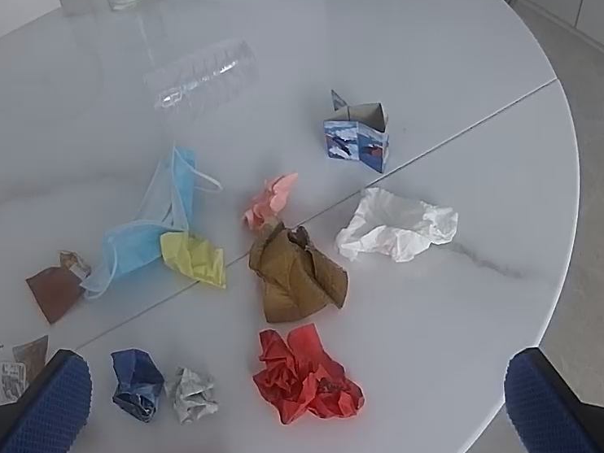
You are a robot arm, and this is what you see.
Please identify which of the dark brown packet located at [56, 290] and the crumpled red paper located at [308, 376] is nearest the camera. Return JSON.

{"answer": "crumpled red paper"}

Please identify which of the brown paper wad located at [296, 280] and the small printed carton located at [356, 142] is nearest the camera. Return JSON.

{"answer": "brown paper wad"}

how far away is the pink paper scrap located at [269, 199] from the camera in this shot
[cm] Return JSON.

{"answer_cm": 43.6}

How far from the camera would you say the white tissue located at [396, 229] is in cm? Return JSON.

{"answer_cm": 39.1}

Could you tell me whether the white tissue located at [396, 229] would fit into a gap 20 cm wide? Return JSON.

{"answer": true}

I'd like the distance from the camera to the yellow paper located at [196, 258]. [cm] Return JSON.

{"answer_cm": 41.3}

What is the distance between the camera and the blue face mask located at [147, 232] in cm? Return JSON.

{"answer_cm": 40.8}

